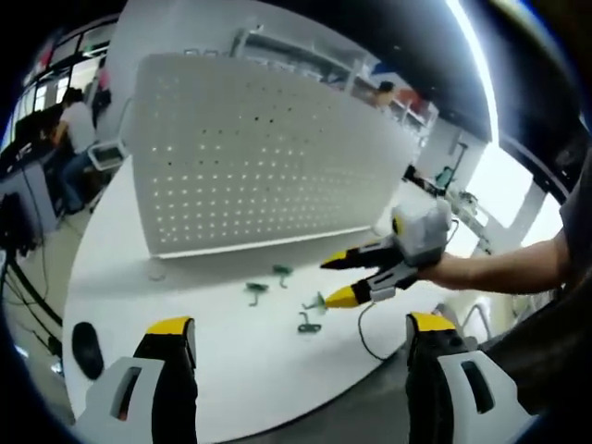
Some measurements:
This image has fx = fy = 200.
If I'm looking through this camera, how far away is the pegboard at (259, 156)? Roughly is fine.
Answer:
12 inches, roughly.
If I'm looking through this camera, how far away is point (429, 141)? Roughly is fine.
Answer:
155 inches, roughly.
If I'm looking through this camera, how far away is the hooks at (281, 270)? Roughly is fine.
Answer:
17 inches, roughly.
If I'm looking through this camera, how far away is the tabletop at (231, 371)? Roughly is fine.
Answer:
9 inches, roughly.
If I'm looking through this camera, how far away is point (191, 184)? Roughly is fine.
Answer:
11 inches, roughly.
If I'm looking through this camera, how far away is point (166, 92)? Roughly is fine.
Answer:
7 inches, roughly.
